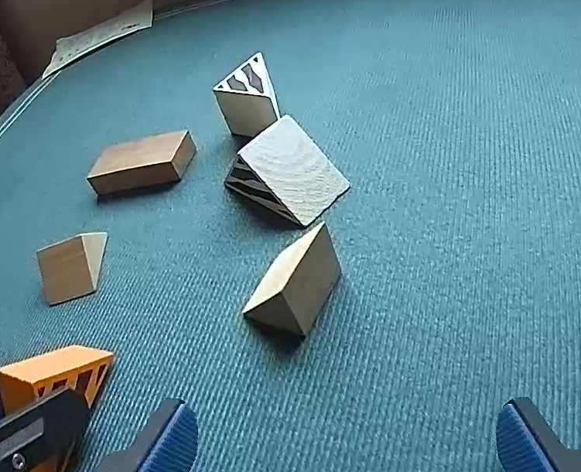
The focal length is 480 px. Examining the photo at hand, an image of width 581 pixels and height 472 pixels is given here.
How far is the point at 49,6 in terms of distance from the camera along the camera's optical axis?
0.593 meters

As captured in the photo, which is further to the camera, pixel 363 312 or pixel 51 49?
pixel 51 49

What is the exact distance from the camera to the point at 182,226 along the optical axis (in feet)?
0.721

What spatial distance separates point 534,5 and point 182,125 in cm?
27.0

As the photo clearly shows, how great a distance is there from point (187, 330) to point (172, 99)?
203mm

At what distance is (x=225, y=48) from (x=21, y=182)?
0.623 ft

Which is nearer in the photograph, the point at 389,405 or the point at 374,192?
the point at 389,405

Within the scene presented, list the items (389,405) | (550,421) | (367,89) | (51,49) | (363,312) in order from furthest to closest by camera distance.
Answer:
(51,49) > (367,89) > (363,312) > (389,405) > (550,421)

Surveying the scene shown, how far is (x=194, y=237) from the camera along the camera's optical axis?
0.212 m

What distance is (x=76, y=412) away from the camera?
0.474ft

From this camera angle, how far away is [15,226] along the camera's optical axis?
0.277m

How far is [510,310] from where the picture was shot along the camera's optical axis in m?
0.142

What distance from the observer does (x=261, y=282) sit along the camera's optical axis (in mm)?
171

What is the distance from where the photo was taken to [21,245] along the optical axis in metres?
0.258

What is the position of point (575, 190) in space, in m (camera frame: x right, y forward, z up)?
(0.114, 0.168, 0.020)

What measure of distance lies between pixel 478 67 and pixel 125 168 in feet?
0.674

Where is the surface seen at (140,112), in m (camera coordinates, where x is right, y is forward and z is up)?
(-0.109, 0.325, 0.089)

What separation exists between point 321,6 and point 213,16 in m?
0.122

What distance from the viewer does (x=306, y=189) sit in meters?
0.198

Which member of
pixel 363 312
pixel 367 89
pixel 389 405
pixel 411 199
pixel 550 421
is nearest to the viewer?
pixel 550 421

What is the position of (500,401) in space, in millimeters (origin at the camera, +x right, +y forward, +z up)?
(60, 123, -48)

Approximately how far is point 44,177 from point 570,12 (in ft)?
1.309
